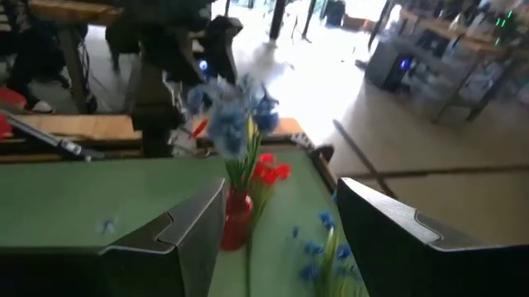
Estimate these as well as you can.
gripper tip distance to the red vase:
30.3 centimetres
